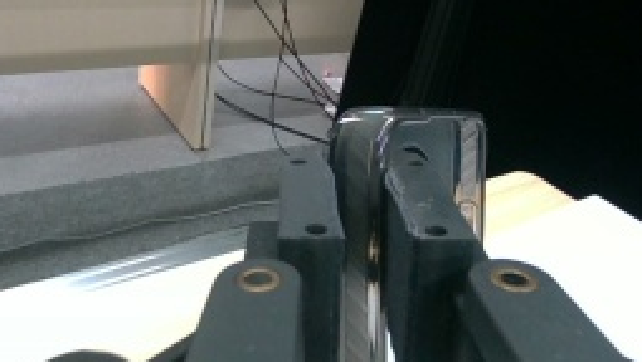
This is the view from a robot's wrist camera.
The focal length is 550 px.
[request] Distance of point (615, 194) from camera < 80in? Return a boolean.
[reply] True
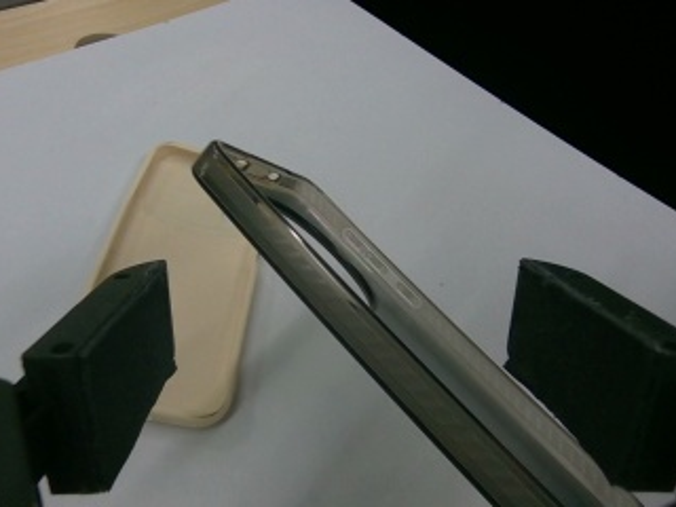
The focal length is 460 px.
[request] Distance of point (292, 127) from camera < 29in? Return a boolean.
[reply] True
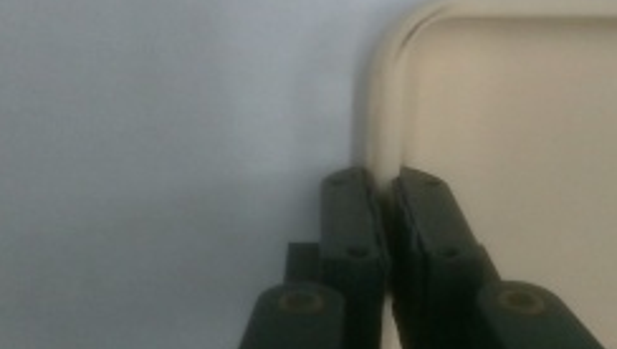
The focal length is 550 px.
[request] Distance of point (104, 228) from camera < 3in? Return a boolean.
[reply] False
